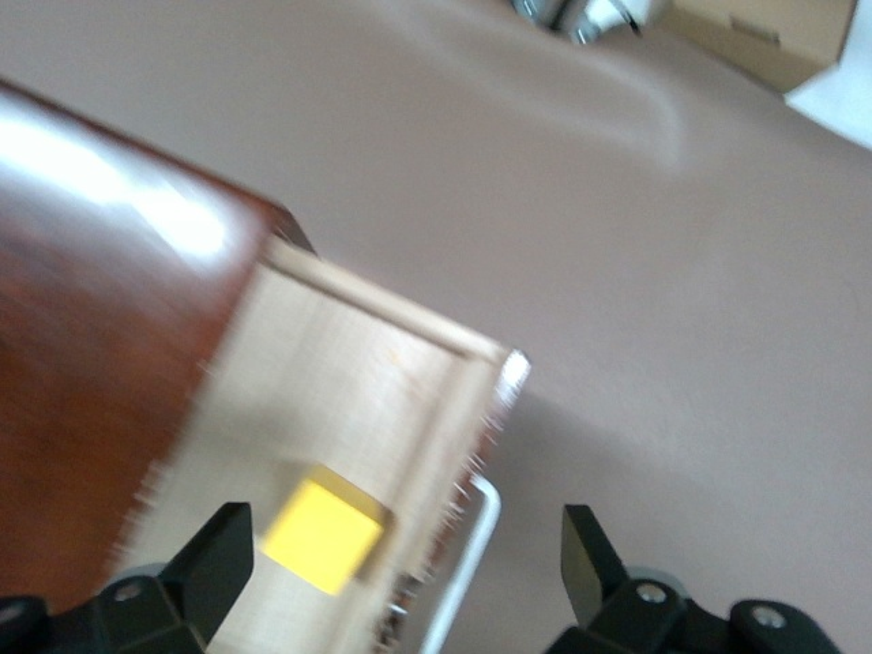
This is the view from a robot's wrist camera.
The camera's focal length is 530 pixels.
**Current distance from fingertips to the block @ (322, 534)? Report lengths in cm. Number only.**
16.1

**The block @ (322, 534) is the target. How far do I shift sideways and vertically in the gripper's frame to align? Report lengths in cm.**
5.8 to the left, 6.6 down

